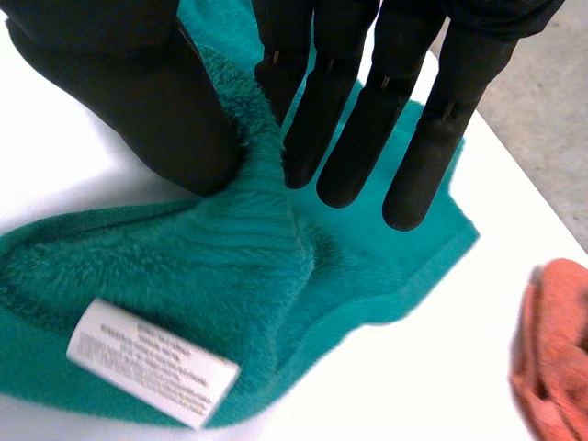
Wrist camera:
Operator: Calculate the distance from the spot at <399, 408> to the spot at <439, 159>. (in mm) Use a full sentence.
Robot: The spot at <399, 408> and the spot at <439, 159> are 142 millimeters apart.
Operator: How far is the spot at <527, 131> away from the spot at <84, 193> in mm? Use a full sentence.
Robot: From the spot at <527, 131> to the spot at <84, 193> it is 615 millimeters.
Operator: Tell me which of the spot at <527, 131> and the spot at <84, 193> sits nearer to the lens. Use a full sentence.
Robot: Of the two, the spot at <527, 131> and the spot at <84, 193>, the one nearest the camera is the spot at <84, 193>.
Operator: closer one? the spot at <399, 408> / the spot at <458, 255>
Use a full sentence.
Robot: Between the spot at <399, 408> and the spot at <458, 255>, the one that comes first in depth is the spot at <399, 408>.
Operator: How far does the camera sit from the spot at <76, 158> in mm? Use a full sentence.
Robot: From the lens, the spot at <76, 158> is about 164 millimeters away.
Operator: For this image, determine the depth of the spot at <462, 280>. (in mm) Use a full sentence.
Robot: The depth of the spot at <462, 280> is 285 millimeters.
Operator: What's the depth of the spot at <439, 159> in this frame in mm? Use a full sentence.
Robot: The image puts the spot at <439, 159> at a depth of 117 millimeters.
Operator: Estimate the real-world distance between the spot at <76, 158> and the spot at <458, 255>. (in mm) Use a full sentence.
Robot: The estimated distance from the spot at <458, 255> to the spot at <76, 158> is 275 millimeters.
